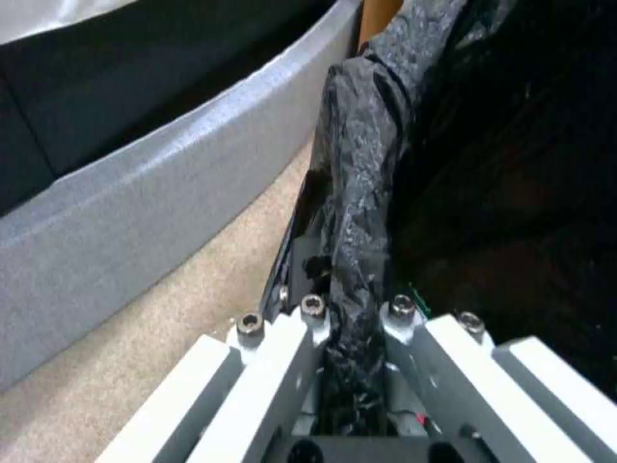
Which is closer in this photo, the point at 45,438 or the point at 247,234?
the point at 45,438

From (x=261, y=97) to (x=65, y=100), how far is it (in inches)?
10.98

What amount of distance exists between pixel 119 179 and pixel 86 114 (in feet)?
0.22

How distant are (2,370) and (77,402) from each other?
0.09 metres

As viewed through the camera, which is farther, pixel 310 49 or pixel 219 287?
pixel 310 49

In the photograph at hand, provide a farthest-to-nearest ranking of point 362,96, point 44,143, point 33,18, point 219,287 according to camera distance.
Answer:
point 219,287, point 44,143, point 33,18, point 362,96

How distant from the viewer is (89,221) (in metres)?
0.40

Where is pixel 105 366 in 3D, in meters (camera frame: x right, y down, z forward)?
(-0.296, 0.148, 0.451)

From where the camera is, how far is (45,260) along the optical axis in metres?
0.38

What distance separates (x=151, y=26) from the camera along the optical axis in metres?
0.39

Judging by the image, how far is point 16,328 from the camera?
390 mm

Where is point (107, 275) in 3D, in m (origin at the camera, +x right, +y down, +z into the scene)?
(-0.291, 0.049, 0.449)

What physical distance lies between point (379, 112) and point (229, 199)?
1.552 feet

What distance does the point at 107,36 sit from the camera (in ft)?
1.16

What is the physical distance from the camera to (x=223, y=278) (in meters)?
0.55

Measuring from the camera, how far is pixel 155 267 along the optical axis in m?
0.51

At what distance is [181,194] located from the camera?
1.591 ft

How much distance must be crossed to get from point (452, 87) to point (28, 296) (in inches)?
19.33

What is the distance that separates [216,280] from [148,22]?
0.30 m

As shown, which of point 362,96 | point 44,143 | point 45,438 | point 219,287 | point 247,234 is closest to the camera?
point 362,96

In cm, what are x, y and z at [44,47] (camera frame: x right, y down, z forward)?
(-26.8, -13.9, 31.3)

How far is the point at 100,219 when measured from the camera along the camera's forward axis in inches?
16.04

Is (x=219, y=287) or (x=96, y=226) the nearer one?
(x=96, y=226)
